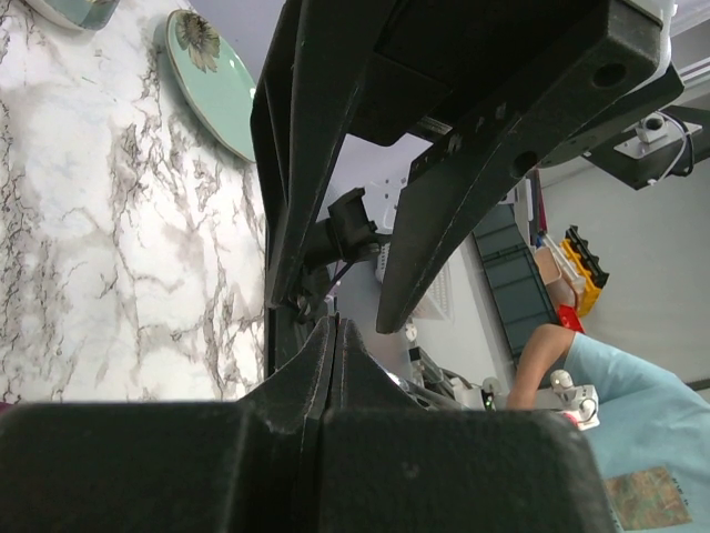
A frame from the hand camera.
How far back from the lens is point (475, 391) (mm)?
1178
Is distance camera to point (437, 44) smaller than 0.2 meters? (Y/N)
Y
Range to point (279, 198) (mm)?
162
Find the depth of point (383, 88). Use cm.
14.8
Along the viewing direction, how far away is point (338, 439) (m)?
0.033
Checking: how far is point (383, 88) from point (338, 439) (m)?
0.138
